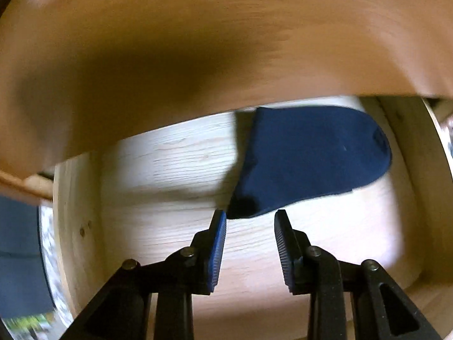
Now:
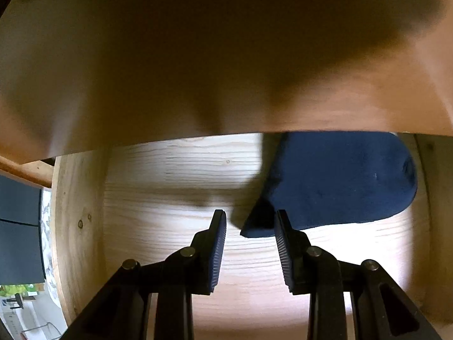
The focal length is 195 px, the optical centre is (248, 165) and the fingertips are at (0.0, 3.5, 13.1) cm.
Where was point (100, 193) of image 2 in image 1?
[97, 200]
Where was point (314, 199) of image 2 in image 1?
[290, 177]
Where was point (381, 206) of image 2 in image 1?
[357, 175]
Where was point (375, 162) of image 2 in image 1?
[344, 133]
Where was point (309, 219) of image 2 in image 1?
[287, 197]
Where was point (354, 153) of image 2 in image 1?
[323, 128]
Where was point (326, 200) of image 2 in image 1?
[301, 176]
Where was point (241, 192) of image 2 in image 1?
[221, 182]
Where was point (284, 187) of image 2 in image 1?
[260, 171]
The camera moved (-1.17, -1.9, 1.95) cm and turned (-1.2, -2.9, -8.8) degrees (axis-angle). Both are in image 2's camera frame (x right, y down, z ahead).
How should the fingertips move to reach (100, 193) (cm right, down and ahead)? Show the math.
Same point in image 1: (97, 200)
Lens distortion: too large to triangulate
Depth by eye ≈ 16.0 cm
Right of the camera ≈ -15.6 cm
Down from the camera ≈ 2.9 cm
Offset = (right, down, depth) − fingertips = (-15.6, 2.9, 16.0) − (0.0, 3.5, 13.1) = (-15.6, -0.6, 2.9) cm
If I closed now, would that point be between the fingertips? no
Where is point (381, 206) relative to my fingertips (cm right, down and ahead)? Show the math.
Same point in image 1: (357, 175)
Lens distortion: too large to triangulate
Depth by eye ≈ 14.6 cm
Right of the camera ≈ 12.3 cm
Down from the camera ≈ 3.8 cm
Offset = (right, down, depth) − fingertips = (12.3, 3.8, 14.6) − (0.0, 3.5, 13.1) = (12.3, 0.3, 1.5) cm
If I closed now, would that point be between the fingertips? no
